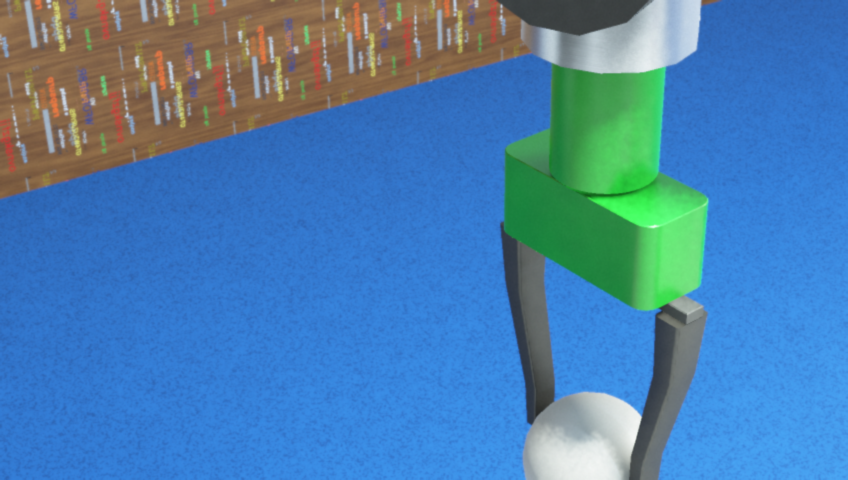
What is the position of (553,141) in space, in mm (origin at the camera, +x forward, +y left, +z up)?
(670, -56, 43)

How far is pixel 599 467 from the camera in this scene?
73.6cm

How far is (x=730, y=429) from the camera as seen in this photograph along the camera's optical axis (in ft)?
8.414

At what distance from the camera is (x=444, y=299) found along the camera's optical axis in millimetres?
2929

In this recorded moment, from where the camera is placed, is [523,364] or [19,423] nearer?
[523,364]

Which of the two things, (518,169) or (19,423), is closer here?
(518,169)

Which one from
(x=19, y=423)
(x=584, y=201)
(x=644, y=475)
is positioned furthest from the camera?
(x=19, y=423)

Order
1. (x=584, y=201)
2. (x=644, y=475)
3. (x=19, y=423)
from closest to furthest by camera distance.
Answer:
1. (x=584, y=201)
2. (x=644, y=475)
3. (x=19, y=423)

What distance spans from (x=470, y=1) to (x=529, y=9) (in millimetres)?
3178

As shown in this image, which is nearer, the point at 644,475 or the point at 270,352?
the point at 644,475

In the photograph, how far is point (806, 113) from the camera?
11.737 ft

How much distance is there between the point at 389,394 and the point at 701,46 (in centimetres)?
165.3

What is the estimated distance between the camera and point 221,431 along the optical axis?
259.3 centimetres

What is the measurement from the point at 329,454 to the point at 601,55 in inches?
77.82

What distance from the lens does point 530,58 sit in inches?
152.90

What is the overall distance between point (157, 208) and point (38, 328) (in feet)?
1.561

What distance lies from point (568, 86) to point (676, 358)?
13.0 centimetres

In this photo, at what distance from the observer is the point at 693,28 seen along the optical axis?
2.067ft

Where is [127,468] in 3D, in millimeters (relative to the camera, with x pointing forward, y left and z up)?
(2514, 484, -373)

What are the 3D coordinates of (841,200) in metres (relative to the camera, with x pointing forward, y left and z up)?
(3.221, -0.874, 0.083)

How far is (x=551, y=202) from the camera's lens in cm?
68.9

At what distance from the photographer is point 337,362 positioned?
2.759 metres

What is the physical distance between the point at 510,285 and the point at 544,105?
2920 millimetres
